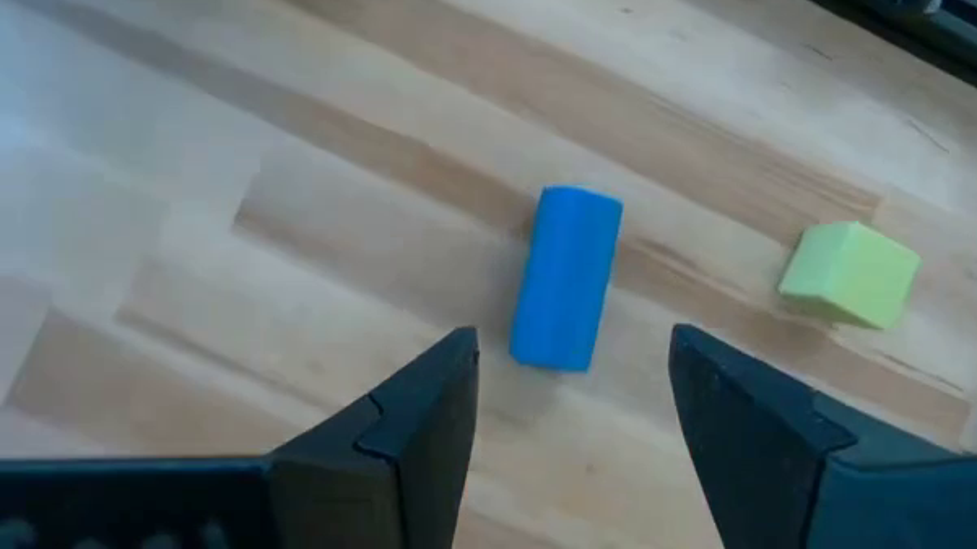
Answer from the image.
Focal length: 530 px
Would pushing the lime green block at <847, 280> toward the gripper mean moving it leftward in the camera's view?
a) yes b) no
a
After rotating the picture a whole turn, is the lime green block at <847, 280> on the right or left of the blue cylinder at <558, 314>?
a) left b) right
b
